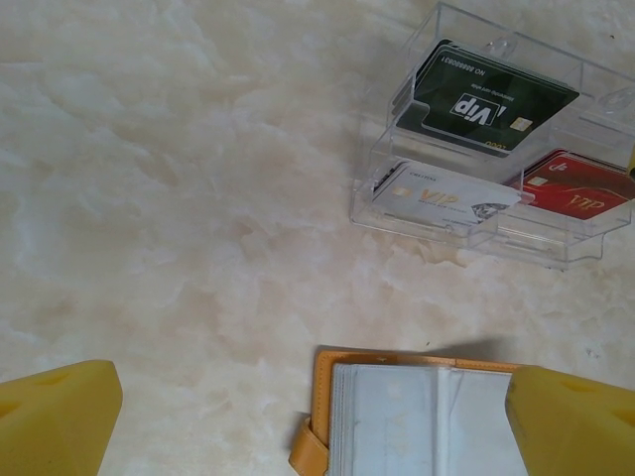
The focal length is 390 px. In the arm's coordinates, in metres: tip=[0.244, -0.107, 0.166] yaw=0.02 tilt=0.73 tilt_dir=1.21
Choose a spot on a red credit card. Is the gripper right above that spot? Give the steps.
Red credit card: pixel (571, 185)
Where the gripper would land: (232, 347)
Offset right in the image ≈ 0.220 m
Offset up in the image ≈ 0.110 m
Image right, in the arm's axes = (cos(yaw), sin(yaw)) = (cos(0.02), sin(0.02)) = (1.000, 0.020)
Image up, in the arm's axes = (-sin(yaw), cos(yaw)) = (-0.020, 1.000)
Move = offset right · image right + offset up · image up = 0.220 · (1.000, 0.020) + 0.110 · (-0.020, 1.000) = (0.218, 0.114) m
Goal = tip + move = (0.244, -0.107) + (0.218, 0.114) = (0.462, 0.007) m
Length of the move = √(0.218² + 0.114²) = 0.246 m
Lined up (within 0.02 m)? 0.246 ≥ 0.02, so no
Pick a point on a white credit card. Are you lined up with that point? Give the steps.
White credit card: pixel (420, 192)
Where the gripper would land: (232, 347)
Offset right in the image ≈ 0.113 m
Offset up in the image ≈ 0.100 m
Image right, in the arm's axes = (cos(yaw), sin(yaw)) = (cos(0.02), sin(0.02)) = (1.000, 0.020)
Image up, in the arm's axes = (-sin(yaw), cos(yaw)) = (-0.020, 1.000)
Move = offset right · image right + offset up · image up = 0.113 · (1.000, 0.020) + 0.100 · (-0.020, 1.000) = (0.111, 0.102) m
Goal = tip + move = (0.244, -0.107) + (0.111, 0.102) = (0.355, -0.005) m
Length of the move = √(0.111² + 0.102²) = 0.151 m
Lined up (within 0.02 m)? 0.151 ≥ 0.02, so no
